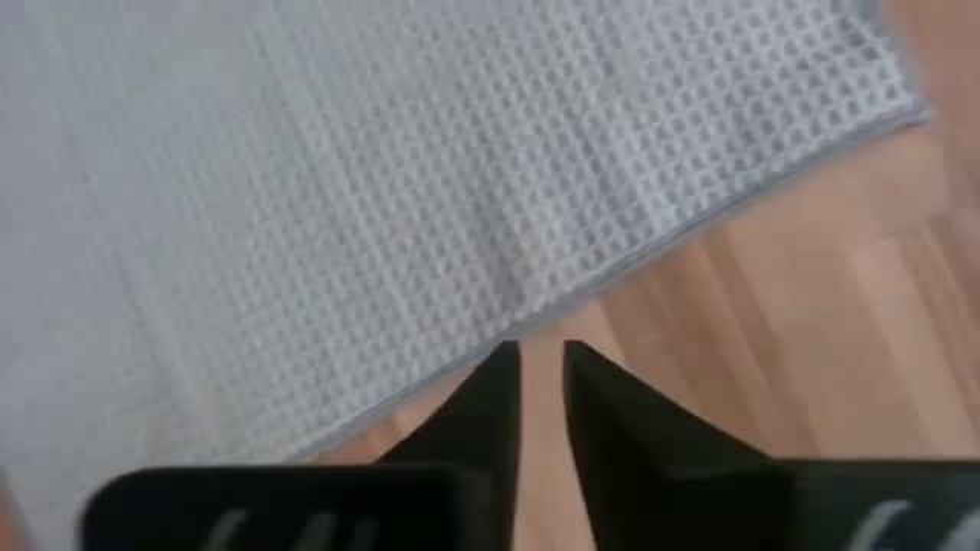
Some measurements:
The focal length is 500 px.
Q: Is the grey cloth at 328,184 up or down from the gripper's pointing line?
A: up
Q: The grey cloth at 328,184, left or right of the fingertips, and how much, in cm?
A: left 7.9
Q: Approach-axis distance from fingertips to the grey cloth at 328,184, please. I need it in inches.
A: 4.0
